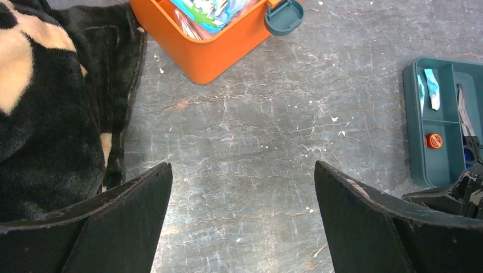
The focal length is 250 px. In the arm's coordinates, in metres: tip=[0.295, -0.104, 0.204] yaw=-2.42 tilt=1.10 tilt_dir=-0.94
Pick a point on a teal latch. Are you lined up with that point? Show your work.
Teal latch: pixel (284, 16)
Going straight down, the gripper lands at: (219, 180)
Gap right in the image ≈ 0.061 m
Gap up in the image ≈ 0.175 m
Image right, in the arm's axes = (cos(yaw), sin(yaw)) = (cos(-2.42), sin(-2.42)) = (-0.751, -0.661)
Image up, in the arm's axes = (-sin(yaw), cos(yaw)) = (0.661, -0.751)
Move = gap right * image right + gap up * image up = 0.061 * (-0.751, -0.661) + 0.175 * (0.661, -0.751) = (0.070, -0.172) m
Target = tip + move = (0.295, -0.104) + (0.070, -0.172) = (0.365, -0.276) m
Length of the move = sqrt(0.070^2 + (-0.172)^2) = 0.186 m
Lined up (within 0.02 m)? 0.186 >= 0.02, so no
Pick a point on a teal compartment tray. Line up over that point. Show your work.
Teal compartment tray: pixel (438, 166)
Going straight down, the gripper lands at: (219, 180)
Gap right in the image ≈ 0.353 m
Gap up in the image ≈ 0.023 m
Image right, in the arm's axes = (cos(yaw), sin(yaw)) = (cos(-2.42), sin(-2.42)) = (-0.751, -0.661)
Image up, in the arm's axes = (-sin(yaw), cos(yaw)) = (0.661, -0.751)
Move = gap right * image right + gap up * image up = 0.353 * (-0.751, -0.661) + 0.023 * (0.661, -0.751) = (-0.250, -0.251) m
Target = tip + move = (0.295, -0.104) + (-0.250, -0.251) = (0.045, -0.355) m
Length of the move = sqrt((-0.250)^2 + (-0.251)^2) = 0.354 m
Lined up already (within 0.02 m)? 0.354 >= 0.02, so no
